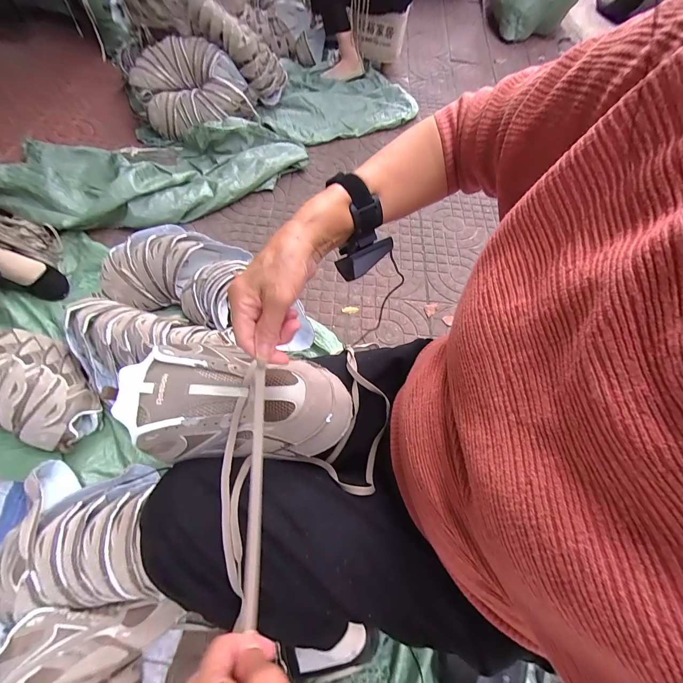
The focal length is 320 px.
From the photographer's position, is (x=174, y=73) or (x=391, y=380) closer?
(x=391, y=380)

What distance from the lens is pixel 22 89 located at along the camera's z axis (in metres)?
1.08

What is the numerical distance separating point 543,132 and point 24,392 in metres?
0.84

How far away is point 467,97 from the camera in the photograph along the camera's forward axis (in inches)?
12.22

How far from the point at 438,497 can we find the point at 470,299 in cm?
16.8

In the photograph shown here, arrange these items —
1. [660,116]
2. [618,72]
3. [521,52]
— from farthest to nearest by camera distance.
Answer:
[521,52], [618,72], [660,116]

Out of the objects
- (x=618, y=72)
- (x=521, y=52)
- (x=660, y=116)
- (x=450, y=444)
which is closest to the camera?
(x=660, y=116)

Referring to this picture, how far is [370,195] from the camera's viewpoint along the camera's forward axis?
1.029 feet

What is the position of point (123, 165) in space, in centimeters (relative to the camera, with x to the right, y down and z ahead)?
(-64.2, -51.9, 94.0)

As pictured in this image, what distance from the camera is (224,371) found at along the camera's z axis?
37.1 centimetres

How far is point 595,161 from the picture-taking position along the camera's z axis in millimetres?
184

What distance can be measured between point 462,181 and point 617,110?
0.19 m

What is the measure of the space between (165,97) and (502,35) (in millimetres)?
1820

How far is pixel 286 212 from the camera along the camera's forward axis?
3.663ft

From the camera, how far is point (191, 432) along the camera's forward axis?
0.35 m

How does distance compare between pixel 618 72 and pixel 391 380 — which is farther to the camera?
pixel 391 380

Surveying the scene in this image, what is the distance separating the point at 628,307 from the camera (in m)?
0.15

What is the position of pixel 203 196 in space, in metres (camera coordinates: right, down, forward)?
(-0.442, -0.462, 1.019)

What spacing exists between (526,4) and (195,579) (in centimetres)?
263.0

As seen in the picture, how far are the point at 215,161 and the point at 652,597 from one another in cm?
138.3

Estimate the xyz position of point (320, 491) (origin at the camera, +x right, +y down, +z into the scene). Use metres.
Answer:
(-0.023, 0.164, 0.348)

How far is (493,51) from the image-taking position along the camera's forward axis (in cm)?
176.8
